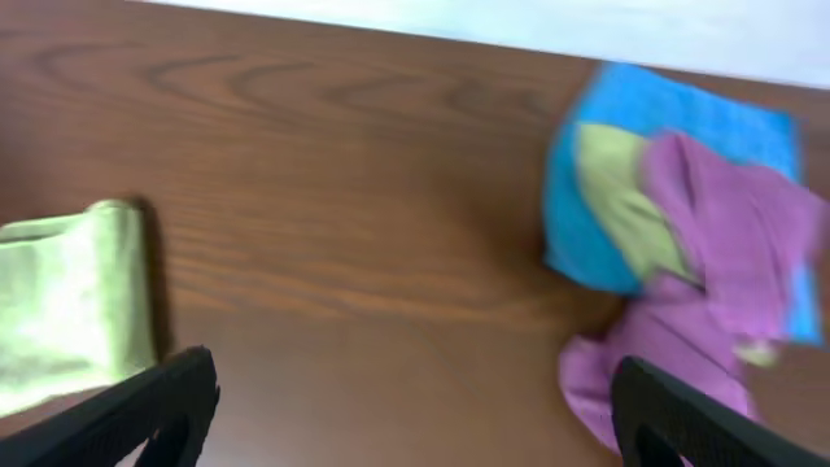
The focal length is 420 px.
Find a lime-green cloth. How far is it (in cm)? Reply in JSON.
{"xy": [629, 215], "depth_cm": 43.1}
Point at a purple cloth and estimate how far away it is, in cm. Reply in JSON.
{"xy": [745, 215], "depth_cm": 41.7}
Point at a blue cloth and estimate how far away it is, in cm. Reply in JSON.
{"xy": [636, 101], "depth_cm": 50.6}
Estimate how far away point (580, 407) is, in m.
0.368
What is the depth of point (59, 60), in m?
0.457
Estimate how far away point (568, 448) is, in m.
0.370
